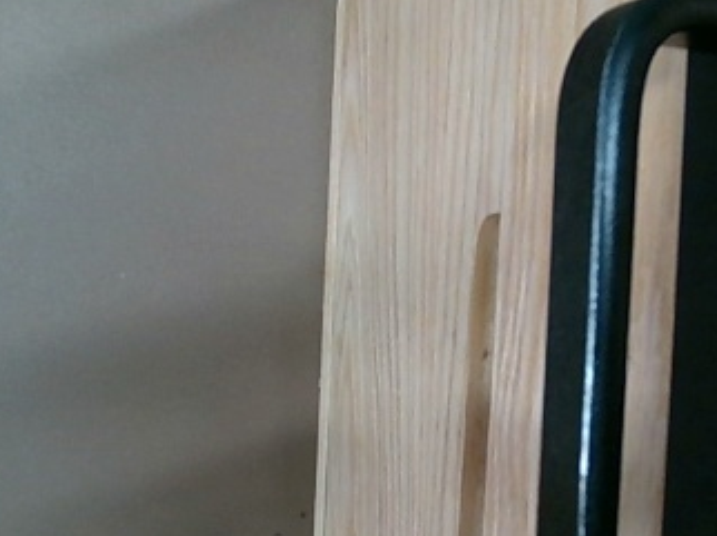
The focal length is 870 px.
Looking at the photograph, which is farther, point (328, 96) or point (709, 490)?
point (328, 96)

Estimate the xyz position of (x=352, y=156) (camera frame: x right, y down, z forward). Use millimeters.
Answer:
(-2, -44, 347)

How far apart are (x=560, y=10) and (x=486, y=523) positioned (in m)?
0.134

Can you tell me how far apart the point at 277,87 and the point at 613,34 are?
0.259 metres

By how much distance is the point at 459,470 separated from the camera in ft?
0.829

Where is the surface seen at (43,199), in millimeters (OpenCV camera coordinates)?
(-123, -26, 342)

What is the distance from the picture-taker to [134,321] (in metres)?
0.355

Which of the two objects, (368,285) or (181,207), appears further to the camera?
(181,207)

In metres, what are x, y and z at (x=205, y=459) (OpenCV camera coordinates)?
(-0.065, 0.082, 0.367)

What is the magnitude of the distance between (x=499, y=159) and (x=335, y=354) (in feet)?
0.507

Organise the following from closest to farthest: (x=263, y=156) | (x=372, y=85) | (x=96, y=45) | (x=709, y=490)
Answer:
(x=709, y=490) < (x=372, y=85) < (x=96, y=45) < (x=263, y=156)

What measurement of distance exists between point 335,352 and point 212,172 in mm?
91

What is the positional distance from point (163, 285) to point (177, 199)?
0.036 meters

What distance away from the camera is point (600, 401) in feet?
0.399

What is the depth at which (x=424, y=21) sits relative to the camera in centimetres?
27.9

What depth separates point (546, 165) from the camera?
0.686ft

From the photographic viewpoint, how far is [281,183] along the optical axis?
373 mm

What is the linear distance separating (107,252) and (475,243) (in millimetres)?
170

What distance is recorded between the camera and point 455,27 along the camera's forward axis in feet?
0.844

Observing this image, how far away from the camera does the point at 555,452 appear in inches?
5.02

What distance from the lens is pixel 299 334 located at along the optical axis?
379 millimetres

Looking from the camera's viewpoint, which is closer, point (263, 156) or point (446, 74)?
point (446, 74)

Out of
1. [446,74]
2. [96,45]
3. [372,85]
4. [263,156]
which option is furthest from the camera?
[263,156]
